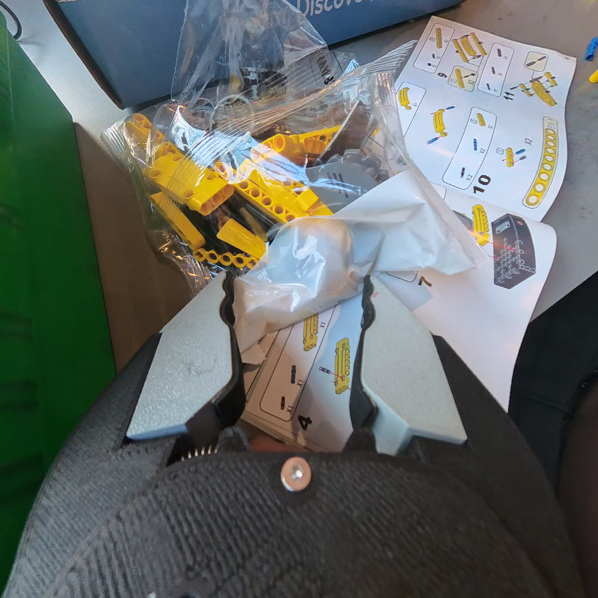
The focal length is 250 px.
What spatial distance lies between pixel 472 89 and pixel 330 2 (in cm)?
12.6

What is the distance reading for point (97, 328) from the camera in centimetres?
13.0

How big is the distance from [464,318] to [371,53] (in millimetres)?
231

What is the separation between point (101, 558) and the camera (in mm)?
40

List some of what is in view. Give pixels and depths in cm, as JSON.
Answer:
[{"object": "instruction sheet", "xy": [485, 113], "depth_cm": 18.2}]

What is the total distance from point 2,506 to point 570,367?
0.381m

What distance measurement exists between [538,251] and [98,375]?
240 mm

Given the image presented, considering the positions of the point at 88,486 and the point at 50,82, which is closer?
the point at 88,486

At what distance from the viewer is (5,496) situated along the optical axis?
0.065 metres

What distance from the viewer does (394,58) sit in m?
0.205

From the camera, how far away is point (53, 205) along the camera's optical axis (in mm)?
126

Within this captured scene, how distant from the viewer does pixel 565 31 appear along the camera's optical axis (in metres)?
0.226

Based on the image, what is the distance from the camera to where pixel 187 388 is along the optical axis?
71 mm

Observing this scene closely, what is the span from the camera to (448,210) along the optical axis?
4.42 inches

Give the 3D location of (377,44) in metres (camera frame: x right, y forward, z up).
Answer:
(0.067, 0.215, 0.218)

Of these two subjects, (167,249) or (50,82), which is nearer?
(167,249)

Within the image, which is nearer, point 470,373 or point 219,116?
point 470,373

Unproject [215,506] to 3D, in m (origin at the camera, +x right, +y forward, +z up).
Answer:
(-0.015, 0.045, -0.038)
